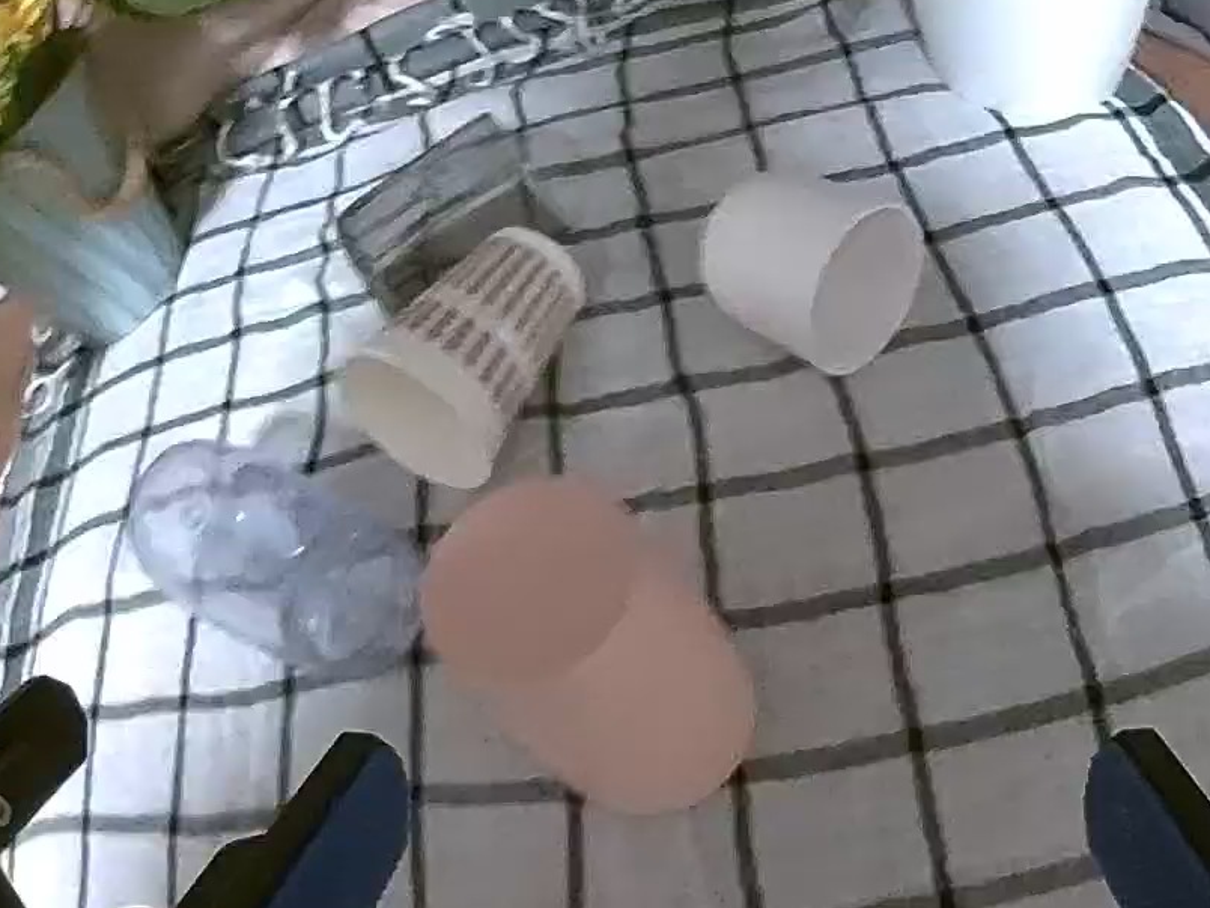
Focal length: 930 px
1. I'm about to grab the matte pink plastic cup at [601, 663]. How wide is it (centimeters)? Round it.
6 centimeters.
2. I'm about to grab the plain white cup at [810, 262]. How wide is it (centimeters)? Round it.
9 centimeters.
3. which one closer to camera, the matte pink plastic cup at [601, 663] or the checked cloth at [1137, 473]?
The matte pink plastic cup.
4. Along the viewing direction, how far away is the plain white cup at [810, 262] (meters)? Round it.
0.31 meters.
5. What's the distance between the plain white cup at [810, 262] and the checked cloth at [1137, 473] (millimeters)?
140 millimeters.
